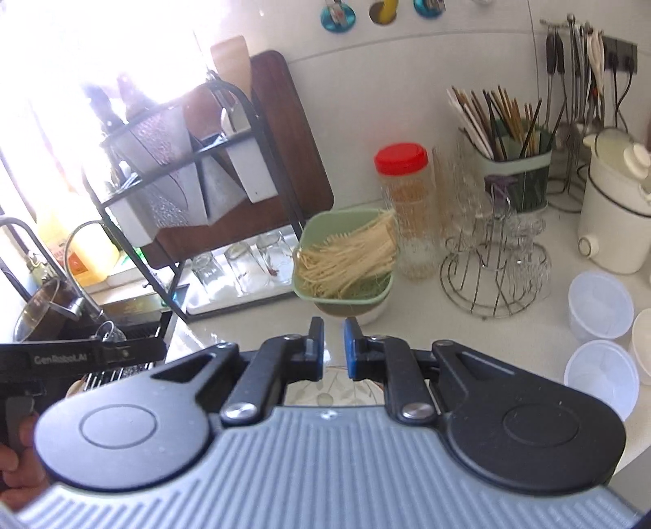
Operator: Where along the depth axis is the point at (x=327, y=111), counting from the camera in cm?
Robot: 48.4 centimeters
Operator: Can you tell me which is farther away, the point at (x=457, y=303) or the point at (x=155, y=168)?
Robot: the point at (x=457, y=303)
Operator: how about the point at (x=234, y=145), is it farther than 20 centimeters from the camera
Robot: yes
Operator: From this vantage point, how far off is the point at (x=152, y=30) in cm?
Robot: 36.4 centimeters
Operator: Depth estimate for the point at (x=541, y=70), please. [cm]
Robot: 41.7 centimeters
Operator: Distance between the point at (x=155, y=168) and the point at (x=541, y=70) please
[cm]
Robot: 72.6 centimeters
